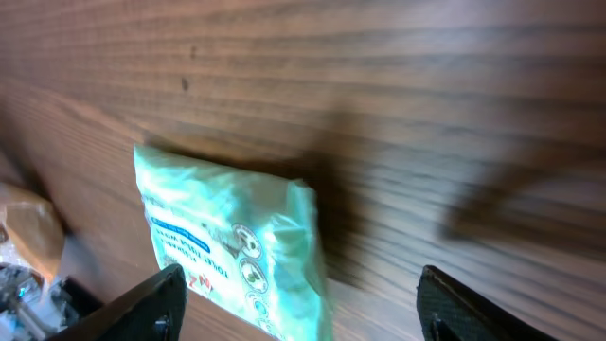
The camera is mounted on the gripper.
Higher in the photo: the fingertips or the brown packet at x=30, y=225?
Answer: the brown packet at x=30, y=225
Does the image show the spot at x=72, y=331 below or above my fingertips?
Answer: below
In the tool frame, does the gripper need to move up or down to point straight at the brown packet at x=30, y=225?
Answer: down
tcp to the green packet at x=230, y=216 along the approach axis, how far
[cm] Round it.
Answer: 3
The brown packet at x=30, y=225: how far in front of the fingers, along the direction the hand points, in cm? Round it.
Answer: 20
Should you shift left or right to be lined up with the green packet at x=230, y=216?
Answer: left
